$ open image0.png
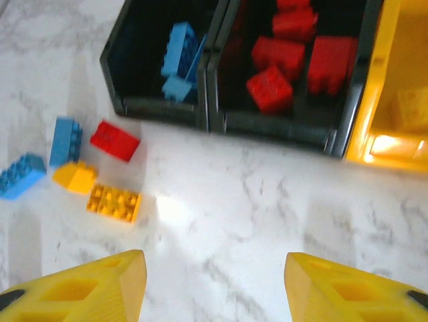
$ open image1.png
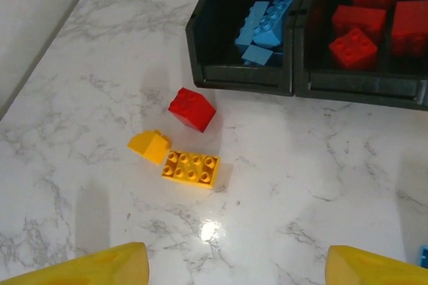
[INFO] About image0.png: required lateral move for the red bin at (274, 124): right
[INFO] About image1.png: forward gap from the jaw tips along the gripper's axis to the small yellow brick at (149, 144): 243 millimeters
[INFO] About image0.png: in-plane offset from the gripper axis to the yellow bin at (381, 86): right by 111 millimeters, up by 45 millimeters
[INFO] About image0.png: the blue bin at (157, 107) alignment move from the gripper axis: left by 61 millimeters, up by 10 millimeters
